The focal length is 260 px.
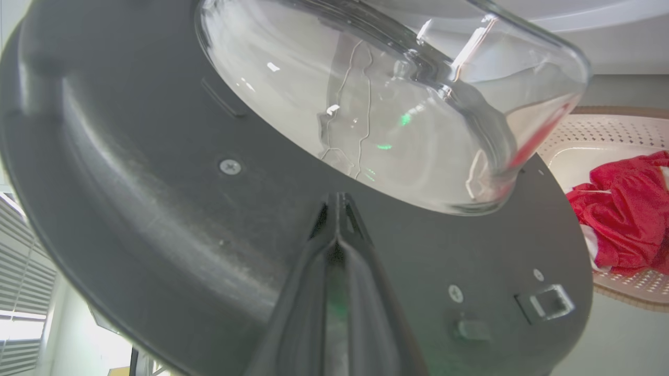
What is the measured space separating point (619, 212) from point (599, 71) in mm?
228

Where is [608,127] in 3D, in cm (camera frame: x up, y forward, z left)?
(8.8, 36.4, -41.1)

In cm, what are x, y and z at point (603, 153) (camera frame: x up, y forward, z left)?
(5.5, 41.2, -45.5)

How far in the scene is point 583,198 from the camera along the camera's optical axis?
396mm

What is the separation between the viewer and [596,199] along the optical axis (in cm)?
37.7

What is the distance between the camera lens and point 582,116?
37.3 cm

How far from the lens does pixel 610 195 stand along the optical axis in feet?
1.188

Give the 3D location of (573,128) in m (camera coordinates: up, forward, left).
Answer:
(0.097, 0.416, -0.403)

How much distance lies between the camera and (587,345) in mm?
428

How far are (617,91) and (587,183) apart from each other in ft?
0.506

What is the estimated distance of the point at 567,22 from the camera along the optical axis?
0.298 meters

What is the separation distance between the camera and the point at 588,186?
0.410 m

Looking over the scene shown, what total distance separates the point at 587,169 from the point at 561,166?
4.8 cm

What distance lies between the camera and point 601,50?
0.327 metres

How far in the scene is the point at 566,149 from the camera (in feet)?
1.534
